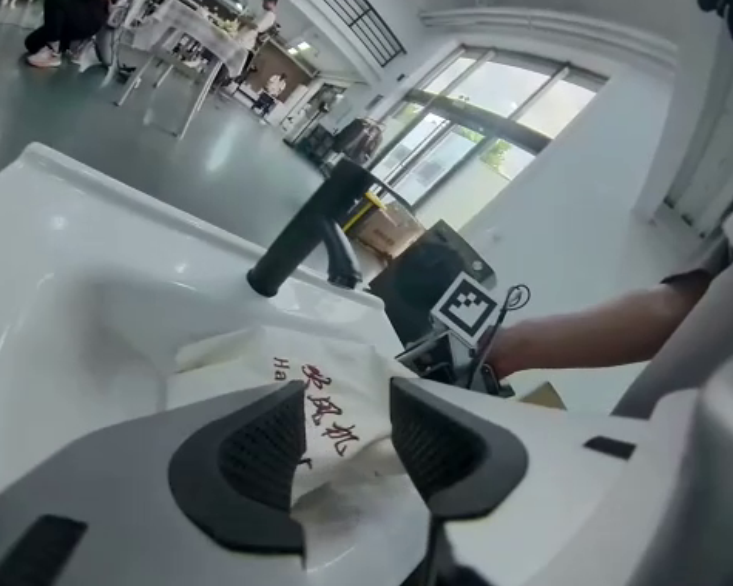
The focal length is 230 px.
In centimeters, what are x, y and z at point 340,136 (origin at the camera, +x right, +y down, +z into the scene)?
(-46.3, -300.8, 385.7)

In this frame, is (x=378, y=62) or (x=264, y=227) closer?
(x=264, y=227)

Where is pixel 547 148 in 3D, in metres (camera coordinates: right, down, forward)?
(2.040, -1.525, 1.950)

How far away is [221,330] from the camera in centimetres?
19.6

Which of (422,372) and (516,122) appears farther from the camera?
(516,122)

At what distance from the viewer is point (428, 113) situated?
3.479m

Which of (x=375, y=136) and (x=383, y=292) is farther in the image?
(x=375, y=136)

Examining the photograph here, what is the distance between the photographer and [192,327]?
171 millimetres

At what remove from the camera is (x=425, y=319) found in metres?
1.658

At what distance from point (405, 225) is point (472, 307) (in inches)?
105.67

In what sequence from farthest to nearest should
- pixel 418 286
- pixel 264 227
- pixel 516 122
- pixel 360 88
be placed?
pixel 360 88 > pixel 516 122 > pixel 418 286 > pixel 264 227

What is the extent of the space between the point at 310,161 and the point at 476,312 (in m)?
5.058

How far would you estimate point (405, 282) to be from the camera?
180.0 cm

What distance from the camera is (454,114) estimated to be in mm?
3091

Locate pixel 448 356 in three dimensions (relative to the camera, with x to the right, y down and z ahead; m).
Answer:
(0.103, 0.082, 0.287)

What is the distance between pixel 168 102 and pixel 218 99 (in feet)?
6.376

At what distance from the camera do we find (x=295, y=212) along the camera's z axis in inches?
73.56

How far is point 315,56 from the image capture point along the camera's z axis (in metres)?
4.124

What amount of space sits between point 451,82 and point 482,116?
1.348 metres

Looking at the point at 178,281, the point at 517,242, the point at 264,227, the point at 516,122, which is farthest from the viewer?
the point at 516,122

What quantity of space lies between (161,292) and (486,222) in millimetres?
2690

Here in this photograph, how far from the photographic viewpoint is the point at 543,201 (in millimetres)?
1953

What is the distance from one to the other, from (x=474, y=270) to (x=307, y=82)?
6.701 m
